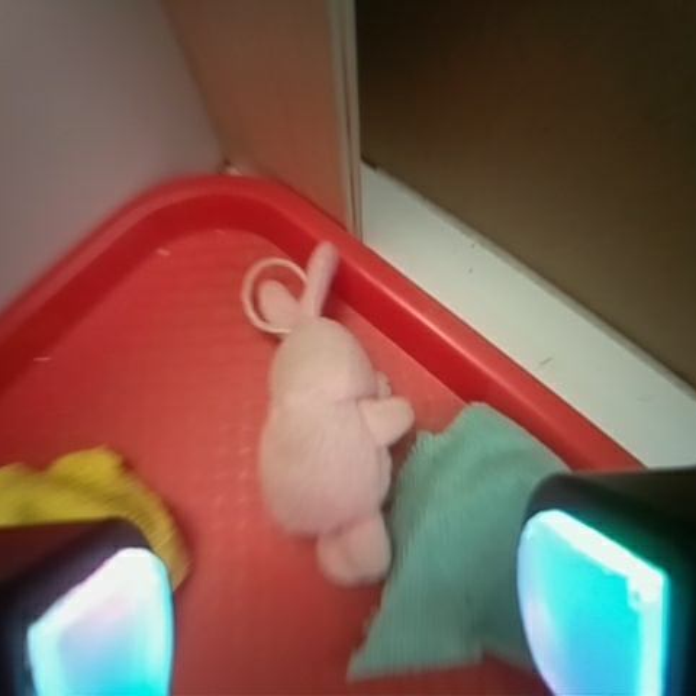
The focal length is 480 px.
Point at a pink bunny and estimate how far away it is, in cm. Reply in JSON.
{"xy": [326, 427], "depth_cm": 13.8}
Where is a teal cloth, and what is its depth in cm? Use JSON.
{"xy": [464, 545], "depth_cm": 14.1}
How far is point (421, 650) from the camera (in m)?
0.142
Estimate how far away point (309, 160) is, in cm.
16.5
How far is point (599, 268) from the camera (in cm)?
16.4
